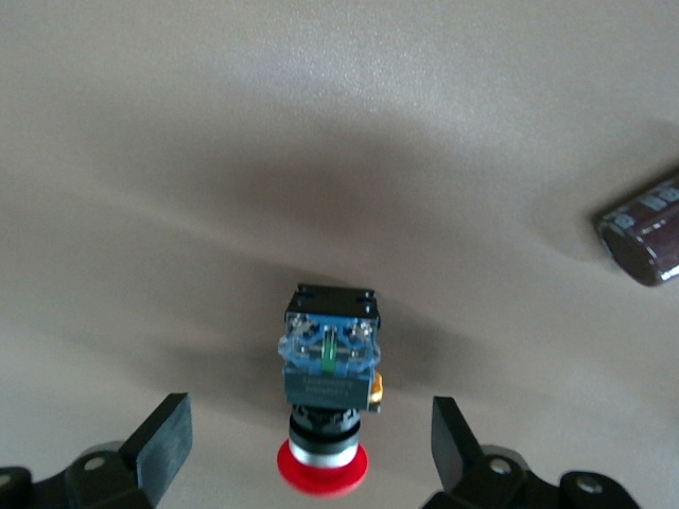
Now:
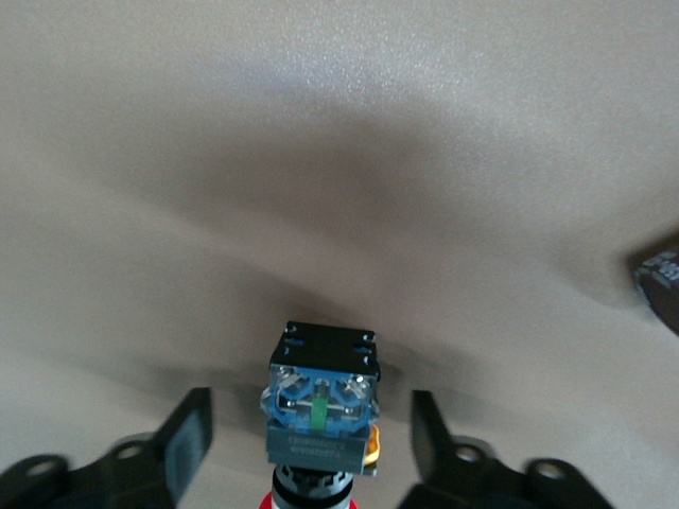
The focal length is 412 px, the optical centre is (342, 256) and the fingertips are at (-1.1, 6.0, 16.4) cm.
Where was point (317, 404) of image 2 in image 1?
[327, 348]
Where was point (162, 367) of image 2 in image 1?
[169, 345]
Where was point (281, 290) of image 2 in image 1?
[286, 272]
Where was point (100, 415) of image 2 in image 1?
[110, 389]
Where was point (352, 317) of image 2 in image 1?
[354, 284]
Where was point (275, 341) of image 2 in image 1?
[283, 308]
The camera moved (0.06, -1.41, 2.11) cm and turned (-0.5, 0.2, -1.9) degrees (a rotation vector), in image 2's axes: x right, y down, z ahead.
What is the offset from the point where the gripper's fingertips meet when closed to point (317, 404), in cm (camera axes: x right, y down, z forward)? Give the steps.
In image 1: (327, 348)
Lens distortion: small
Corrected for the turn = (327, 348) rotated by (0.5, -0.2, 1.9) degrees = (323, 344)
Shift in y = 344 - 404 = -60 px
Pixels from centre = 344 - 256 = 88 px
Depth = (focal length · move down - pixels from centre · move ahead) / shift = (412 · (-1.41) - 88 · 2.11) / (-60) = (-580.92 - 185.68) / (-60) = -766.6 / (-60) = 12.8 cm
Right of the camera = (x - centre x) · depth / focal length = (317 - 342) · 12.8 / 412 = -0.8 cm
Down from the camera = (y - centre y) · depth / focal length = (404 - 256) · 12.8 / 412 = 4.6 cm
Offset = (right, down, depth) - fingertips = (-0.8, 4.6, 12.8) - (-1.1, 6.0, 16.4) = (0.3, -1.4, -3.6) cm
Between the fingers? maybe
